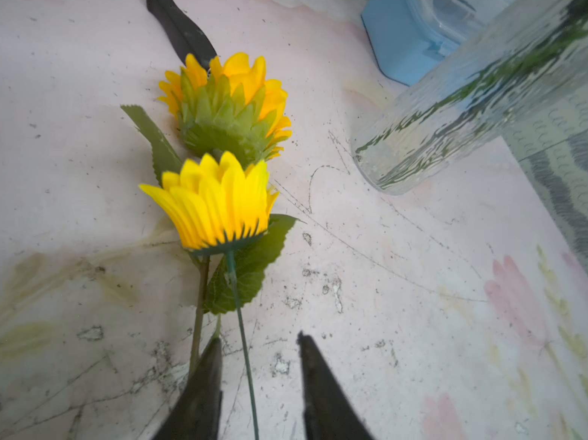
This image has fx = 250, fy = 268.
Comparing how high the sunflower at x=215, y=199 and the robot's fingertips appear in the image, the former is higher.
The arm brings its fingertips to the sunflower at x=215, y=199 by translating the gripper 0.019 m left, 0.044 m up and 0.031 m forward.
